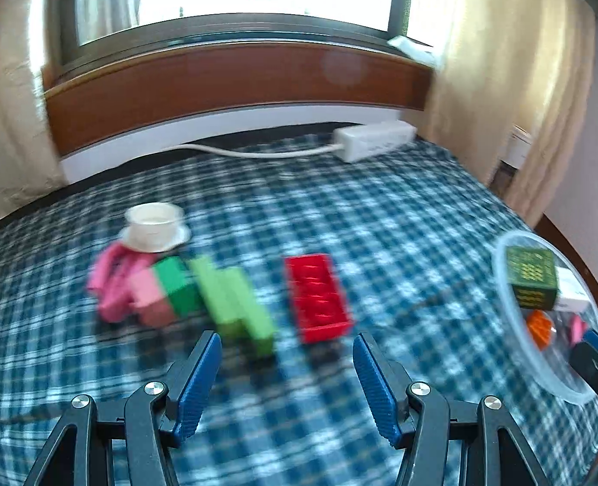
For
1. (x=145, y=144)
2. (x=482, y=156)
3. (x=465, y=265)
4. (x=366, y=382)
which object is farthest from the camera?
(x=482, y=156)

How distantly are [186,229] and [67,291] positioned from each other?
13.9 cm

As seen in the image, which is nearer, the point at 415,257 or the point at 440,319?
the point at 440,319

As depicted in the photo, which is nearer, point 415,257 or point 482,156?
point 415,257

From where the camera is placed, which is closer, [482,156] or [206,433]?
[206,433]

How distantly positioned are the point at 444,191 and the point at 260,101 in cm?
31.5

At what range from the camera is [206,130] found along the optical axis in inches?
15.04

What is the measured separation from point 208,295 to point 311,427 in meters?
0.107

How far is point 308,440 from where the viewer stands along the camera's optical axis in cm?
12.6

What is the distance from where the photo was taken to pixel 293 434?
5.05 inches

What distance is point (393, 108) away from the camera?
1.608 feet

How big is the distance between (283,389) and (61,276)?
24.1 cm

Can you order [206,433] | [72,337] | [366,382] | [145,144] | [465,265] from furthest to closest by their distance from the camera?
[145,144], [465,265], [72,337], [206,433], [366,382]

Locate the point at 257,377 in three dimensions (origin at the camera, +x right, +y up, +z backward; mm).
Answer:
(-26, -86, -153)

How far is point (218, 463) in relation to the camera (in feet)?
0.359

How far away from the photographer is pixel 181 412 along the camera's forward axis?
6.0cm

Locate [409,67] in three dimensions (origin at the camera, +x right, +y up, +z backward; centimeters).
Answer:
(22.7, 35.9, -41.9)

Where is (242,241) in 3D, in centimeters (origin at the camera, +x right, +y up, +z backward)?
(-5.2, 0.2, -24.0)

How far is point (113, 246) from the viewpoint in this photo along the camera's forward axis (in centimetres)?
19.4

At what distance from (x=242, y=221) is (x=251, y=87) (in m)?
0.245

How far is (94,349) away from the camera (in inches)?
5.75

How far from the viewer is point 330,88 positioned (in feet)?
1.351

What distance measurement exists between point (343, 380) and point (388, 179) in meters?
0.276
